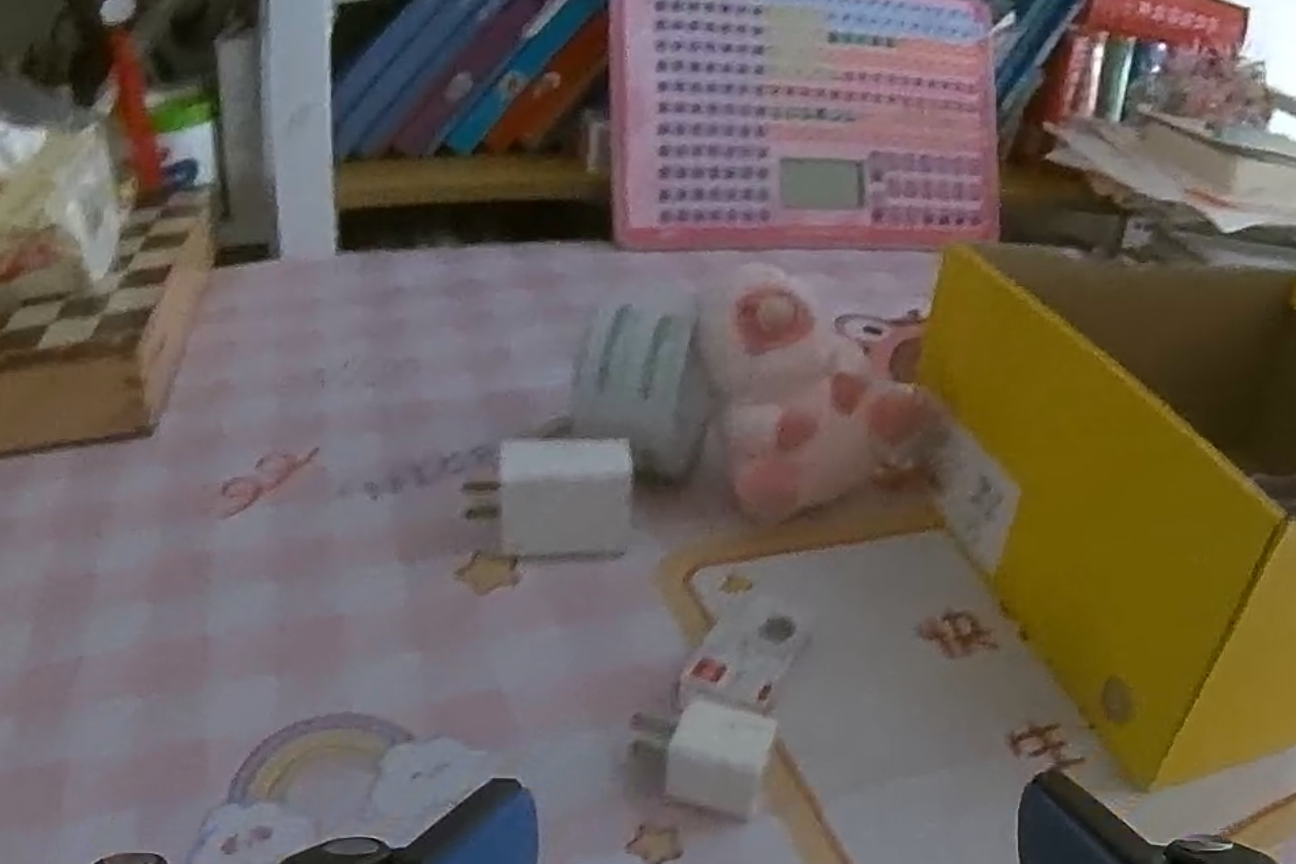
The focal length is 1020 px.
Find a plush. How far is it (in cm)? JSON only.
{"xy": [812, 417], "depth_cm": 40.2}
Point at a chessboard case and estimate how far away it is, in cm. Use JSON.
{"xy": [85, 368], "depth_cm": 39.3}
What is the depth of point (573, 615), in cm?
36.9
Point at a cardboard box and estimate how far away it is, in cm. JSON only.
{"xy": [1115, 399], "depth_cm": 32.7}
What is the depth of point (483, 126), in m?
0.690
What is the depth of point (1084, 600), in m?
0.356
